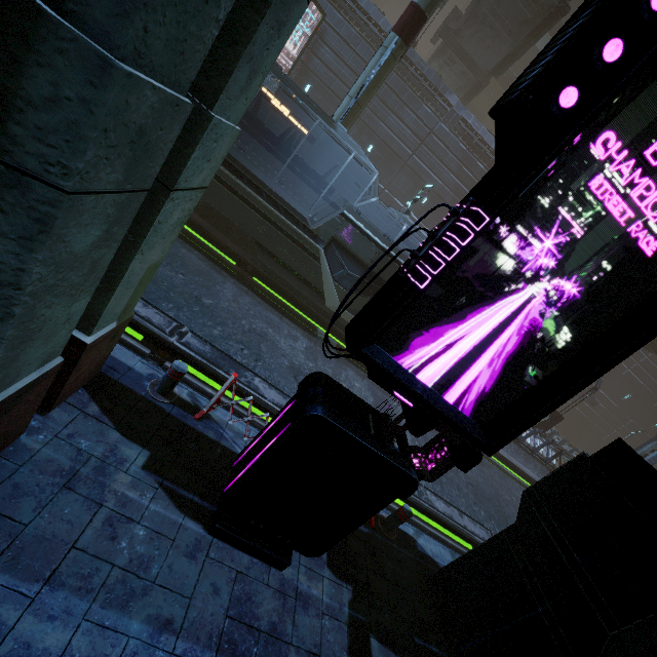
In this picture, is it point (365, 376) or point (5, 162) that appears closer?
point (5, 162)

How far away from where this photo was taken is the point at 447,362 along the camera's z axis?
3.07 m

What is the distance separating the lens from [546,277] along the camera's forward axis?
2.72 metres

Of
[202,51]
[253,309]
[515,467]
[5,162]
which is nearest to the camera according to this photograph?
[5,162]

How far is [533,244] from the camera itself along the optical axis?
8.59 feet

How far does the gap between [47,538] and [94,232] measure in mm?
2837

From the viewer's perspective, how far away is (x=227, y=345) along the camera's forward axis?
29.1 feet

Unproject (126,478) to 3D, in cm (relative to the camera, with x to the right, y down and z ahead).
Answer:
(-230, 171, 374)

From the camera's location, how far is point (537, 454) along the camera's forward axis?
1881 centimetres

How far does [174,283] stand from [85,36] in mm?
8708

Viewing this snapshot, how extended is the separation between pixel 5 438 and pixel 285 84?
11.6 metres

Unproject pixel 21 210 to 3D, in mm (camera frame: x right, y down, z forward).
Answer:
(-1497, -572, 1600)

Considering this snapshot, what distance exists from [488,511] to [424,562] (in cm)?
760

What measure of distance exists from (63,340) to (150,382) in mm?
2328

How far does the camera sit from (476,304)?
2.83 meters

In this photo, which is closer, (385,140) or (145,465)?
(145,465)

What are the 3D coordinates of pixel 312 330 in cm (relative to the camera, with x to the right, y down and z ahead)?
(-66, 6, 1356)

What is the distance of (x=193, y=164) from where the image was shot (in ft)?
8.86

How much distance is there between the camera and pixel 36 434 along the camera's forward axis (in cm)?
347

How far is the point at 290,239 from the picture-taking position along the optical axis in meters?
11.3

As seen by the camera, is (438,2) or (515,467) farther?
(515,467)

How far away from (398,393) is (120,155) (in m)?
2.74

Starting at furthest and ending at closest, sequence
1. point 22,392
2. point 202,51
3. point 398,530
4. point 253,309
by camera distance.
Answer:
1. point 253,309
2. point 398,530
3. point 22,392
4. point 202,51
